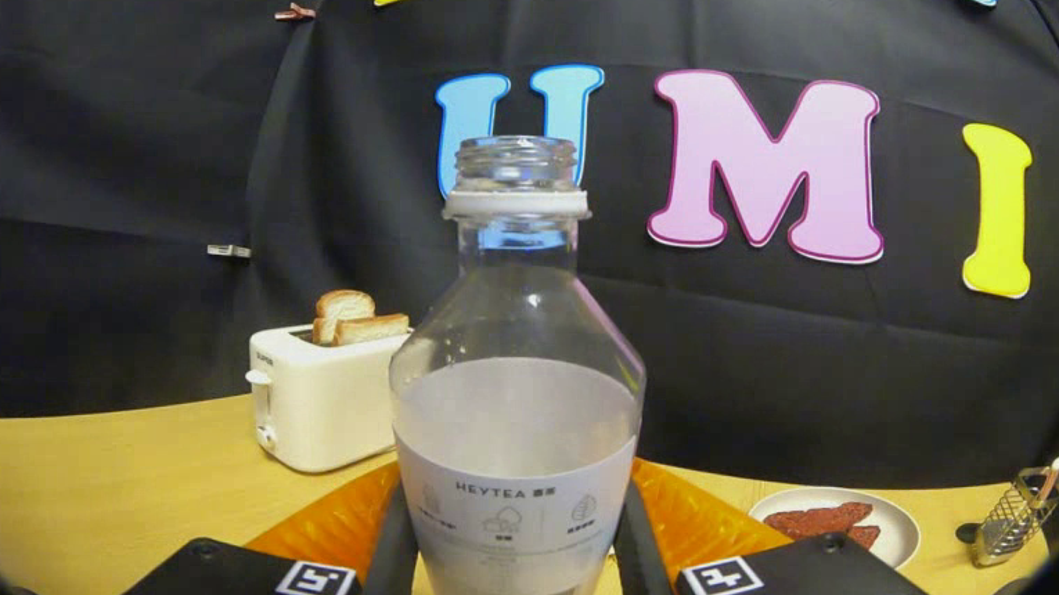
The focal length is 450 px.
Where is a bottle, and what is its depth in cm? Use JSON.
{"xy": [514, 371], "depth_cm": 8.9}
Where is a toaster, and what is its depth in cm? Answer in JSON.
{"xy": [323, 406], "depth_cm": 40.4}
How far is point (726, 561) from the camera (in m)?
0.069
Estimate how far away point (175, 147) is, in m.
0.776
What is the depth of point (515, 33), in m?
0.699
